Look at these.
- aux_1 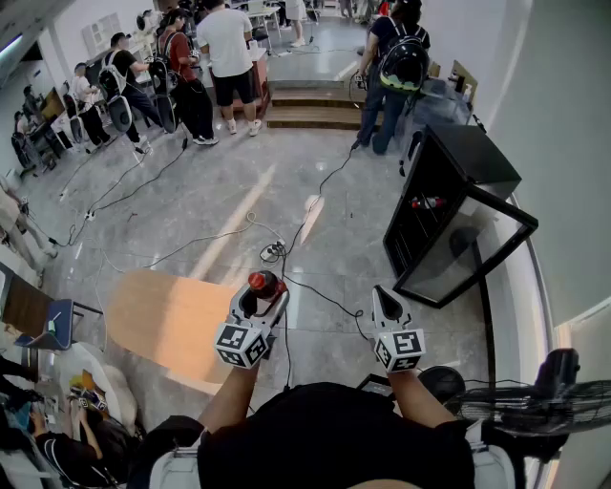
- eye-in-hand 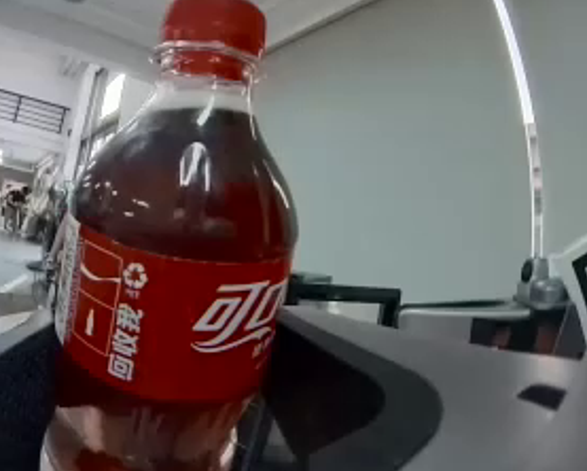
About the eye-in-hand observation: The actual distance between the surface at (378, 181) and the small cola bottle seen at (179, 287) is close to 1.75 metres.
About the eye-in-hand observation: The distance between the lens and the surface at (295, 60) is 2.05 metres.
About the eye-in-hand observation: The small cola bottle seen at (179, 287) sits 0.08 metres from the camera.
